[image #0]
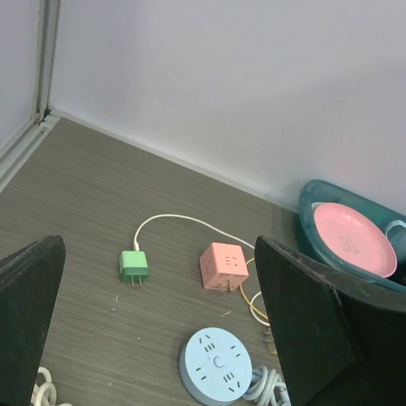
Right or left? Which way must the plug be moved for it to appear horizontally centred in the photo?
Right
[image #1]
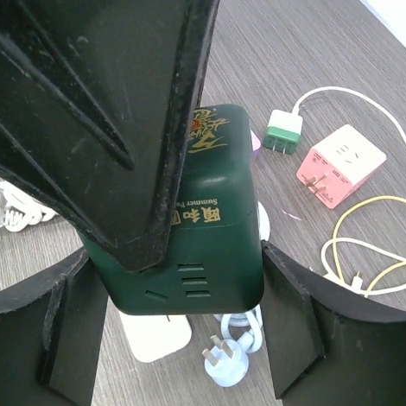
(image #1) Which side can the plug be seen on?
Right
